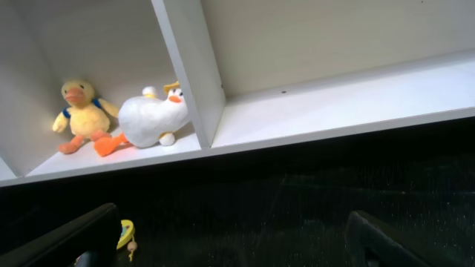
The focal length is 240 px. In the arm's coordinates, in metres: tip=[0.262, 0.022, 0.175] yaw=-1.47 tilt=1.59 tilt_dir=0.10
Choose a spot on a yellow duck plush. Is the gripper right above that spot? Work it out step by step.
Yellow duck plush: pixel (90, 122)
Going straight down, the gripper lands: below the image
Error right in the image ≈ -0.286 m
Error up in the image ≈ 0.315 m
Image right, in the arm's axes = (cos(yaw), sin(yaw)) = (cos(-1.47), sin(-1.47)) = (0.101, -0.995)
Image up, in the arm's axes = (-sin(yaw), cos(yaw)) = (0.995, 0.101)
Move = error right × image right + error up × image up = -0.286 × (0.101, -0.995) + 0.315 × (0.995, 0.101) = (0.285, 0.316) m
New position = tip + move = (0.262, 0.022) + (0.285, 0.316) = (0.547, 0.338) m
Distance to move = √(0.285² + 0.316²) = 0.426 m
Lined up (within 0.02 m)? 0.426 ≥ 0.02, so no
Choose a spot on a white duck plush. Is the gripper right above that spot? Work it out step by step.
White duck plush: pixel (152, 117)
Going straight down, the gripper lands: below the image
Error right in the image ≈ -0.134 m
Error up in the image ≈ 0.238 m
Image right, in the arm's axes = (cos(yaw), sin(yaw)) = (cos(-1.47), sin(-1.47)) = (0.101, -0.995)
Image up, in the arm's axes = (-sin(yaw), cos(yaw)) = (0.995, 0.101)
Move = error right × image right + error up × image up = -0.134 × (0.101, -0.995) + 0.238 × (0.995, 0.101) = (0.223, 0.157) m
New position = tip + move = (0.262, 0.022) + (0.223, 0.157) = (0.485, 0.179) m
Distance to move = √(0.223² + 0.157²) = 0.273 m
Lined up (within 0.02 m)? 0.273 ≥ 0.02, so no
